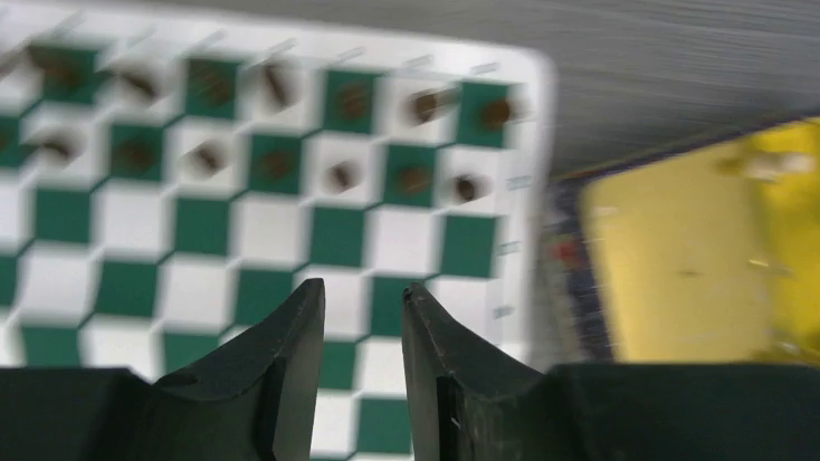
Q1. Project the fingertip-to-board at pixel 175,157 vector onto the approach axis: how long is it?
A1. 11.6 centimetres

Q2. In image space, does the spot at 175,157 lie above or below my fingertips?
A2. Above

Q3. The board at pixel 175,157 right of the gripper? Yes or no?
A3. No

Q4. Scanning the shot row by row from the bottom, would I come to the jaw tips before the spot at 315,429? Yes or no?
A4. No

